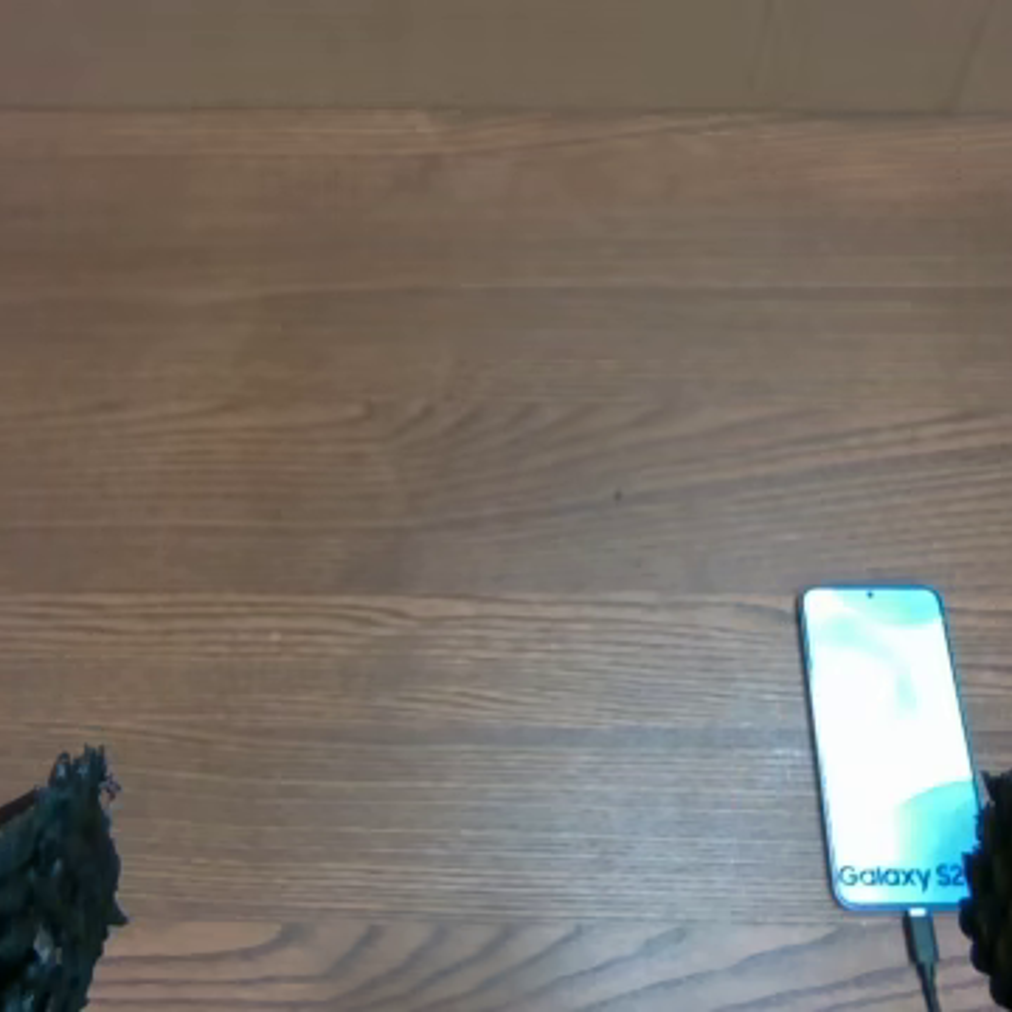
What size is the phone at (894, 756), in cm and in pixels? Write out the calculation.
True size ≈ 15.4 cm
Edges: (874, 590), (912, 905)
Apparent size = √((912 - 874)² + (905 - 590)²) = 317 px
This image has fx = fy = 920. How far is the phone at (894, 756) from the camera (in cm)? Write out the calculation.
Depth = focal length · true size / apparent size = 920 · 15.4 / 317 = 44.7 cm
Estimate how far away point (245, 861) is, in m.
0.43
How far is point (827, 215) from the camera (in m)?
0.62
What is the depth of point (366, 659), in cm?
47.6
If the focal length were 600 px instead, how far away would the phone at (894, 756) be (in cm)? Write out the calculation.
Depth = focal length · true size / apparent size = 600 · 15.4 / 317 = 29.1 cm
